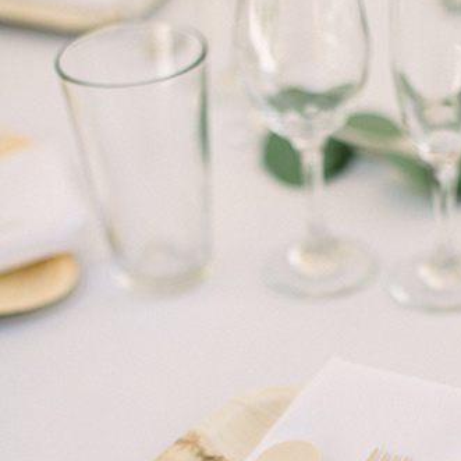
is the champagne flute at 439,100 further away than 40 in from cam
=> no
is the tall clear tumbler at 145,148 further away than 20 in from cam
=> yes
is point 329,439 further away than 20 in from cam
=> yes
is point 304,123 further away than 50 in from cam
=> no
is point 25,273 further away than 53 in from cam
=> no
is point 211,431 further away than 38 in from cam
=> no
